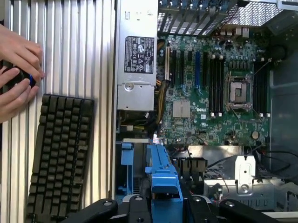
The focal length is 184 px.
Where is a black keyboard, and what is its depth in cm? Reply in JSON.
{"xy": [60, 153], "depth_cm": 43.6}
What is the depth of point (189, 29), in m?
0.448
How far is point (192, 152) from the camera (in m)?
0.486
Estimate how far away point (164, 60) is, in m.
0.464
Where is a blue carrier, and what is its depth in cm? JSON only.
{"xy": [161, 174], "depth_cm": 11.8}
